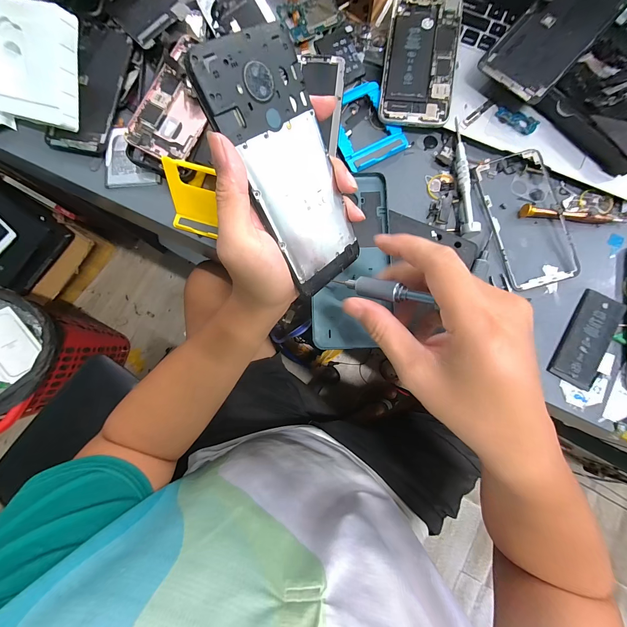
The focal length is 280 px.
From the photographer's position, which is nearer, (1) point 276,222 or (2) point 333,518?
(1) point 276,222

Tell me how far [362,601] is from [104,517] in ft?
0.69

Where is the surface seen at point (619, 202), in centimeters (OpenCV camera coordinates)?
(31.9, -11.6, 29.1)

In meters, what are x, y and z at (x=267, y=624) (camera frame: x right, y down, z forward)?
(-0.029, 0.198, 0.178)

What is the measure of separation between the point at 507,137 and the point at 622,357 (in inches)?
9.83

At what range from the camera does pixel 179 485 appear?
0.968ft

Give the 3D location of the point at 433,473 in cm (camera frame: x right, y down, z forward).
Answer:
(20.0, 26.7, 46.3)

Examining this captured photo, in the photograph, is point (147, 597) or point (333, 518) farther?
point (333, 518)

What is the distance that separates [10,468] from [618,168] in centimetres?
79.6

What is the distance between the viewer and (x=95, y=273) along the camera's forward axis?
1024 millimetres

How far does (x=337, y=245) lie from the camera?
9.69 inches

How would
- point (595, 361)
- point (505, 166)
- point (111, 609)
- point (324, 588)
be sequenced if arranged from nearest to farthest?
point (111, 609), point (324, 588), point (595, 361), point (505, 166)

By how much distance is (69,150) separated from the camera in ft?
1.03

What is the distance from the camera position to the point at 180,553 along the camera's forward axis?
19.8 centimetres

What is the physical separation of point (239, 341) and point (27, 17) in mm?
381

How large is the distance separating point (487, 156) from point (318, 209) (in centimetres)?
22.0

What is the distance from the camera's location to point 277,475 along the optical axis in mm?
324

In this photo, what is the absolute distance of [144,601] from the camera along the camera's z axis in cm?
16.5

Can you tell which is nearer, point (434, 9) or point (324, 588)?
point (324, 588)

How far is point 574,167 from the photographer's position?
29.1cm

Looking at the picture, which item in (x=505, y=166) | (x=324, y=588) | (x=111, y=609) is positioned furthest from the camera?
(x=505, y=166)

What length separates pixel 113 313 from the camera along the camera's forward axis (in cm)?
108.7

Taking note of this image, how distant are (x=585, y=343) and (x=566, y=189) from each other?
163 millimetres
